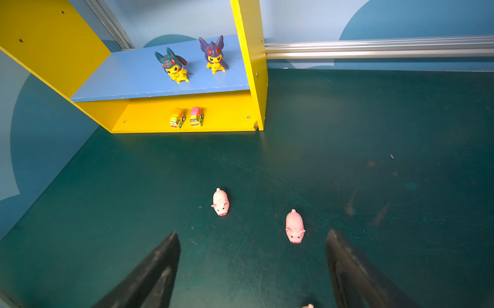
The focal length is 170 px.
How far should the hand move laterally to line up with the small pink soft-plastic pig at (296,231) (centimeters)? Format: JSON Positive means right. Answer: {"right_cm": 8}
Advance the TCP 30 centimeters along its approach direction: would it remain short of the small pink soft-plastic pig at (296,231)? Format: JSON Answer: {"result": false}
